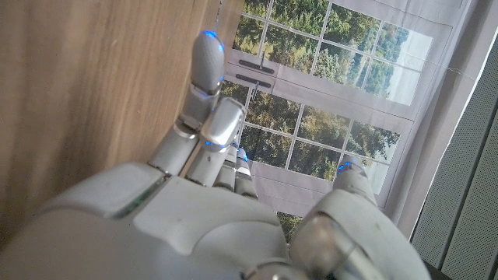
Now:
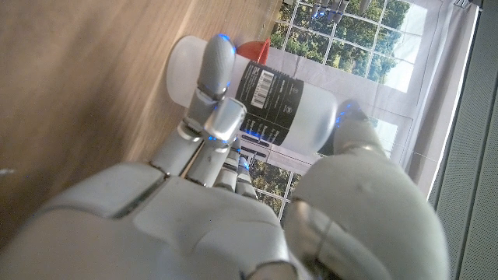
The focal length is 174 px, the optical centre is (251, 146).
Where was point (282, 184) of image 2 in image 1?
[291, 120]
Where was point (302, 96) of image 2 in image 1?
out of view
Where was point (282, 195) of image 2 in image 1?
[291, 133]
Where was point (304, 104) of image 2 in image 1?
out of view
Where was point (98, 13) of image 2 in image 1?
out of view
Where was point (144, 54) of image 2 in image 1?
out of view
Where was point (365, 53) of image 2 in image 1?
out of view
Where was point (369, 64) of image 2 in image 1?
out of view
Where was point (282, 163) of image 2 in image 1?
[291, 94]
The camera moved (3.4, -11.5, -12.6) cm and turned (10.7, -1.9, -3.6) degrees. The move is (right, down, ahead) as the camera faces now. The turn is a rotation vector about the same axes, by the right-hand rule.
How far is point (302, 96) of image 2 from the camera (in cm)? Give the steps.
In image 1: out of view, so can't triangulate
Estimated depth ≈ 13.2 cm
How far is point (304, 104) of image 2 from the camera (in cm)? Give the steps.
In image 1: out of view, so can't triangulate
Estimated depth ≈ 13.1 cm
